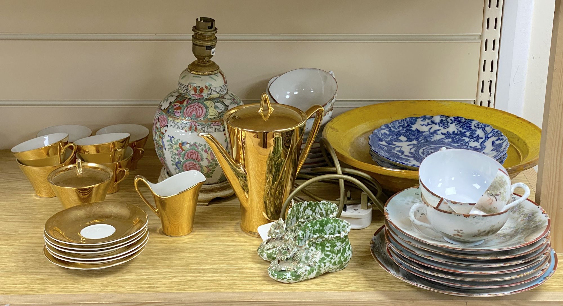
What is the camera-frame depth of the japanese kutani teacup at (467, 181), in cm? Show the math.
Opposite edges: (419, 182), (527, 186)
Actual size across the view: about 15.8 cm
Size in the image = sqrt((527 - 419)^2 + (186 - 182)^2) = 108 px
Focal length: about 520 px
Depth = focal length * actual size / size in the image = 520 * 15.8 / 108 = 76.1 cm
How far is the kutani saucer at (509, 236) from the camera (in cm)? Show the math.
Opposite edges: (384, 213), (547, 231)
Actual size across the view: about 21.8 cm
Size in the image = sqrt((547 - 384)^2 + (231 - 213)^2) = 164 px
Depth = focal length * actual size / size in the image = 520 * 21.8 / 164 = 69.1 cm
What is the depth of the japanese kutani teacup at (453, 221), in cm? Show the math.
Opposite edges: (409, 217), (503, 226)
Actual size across the view: about 11.7 cm
Size in the image = sqrt((503 - 409)^2 + (226 - 217)^2) = 94 px
Depth = focal length * actual size / size in the image = 520 * 11.7 / 94 = 64.7 cm
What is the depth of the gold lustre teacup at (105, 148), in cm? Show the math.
Opposite edges: (76, 152), (128, 145)
Actual size across the view: about 9.7 cm
Size in the image = sqrt((128 - 76)^2 + (152 - 145)^2) = 52 px
Depth = focal length * actual size / size in the image = 520 * 9.7 / 52 = 97.0 cm
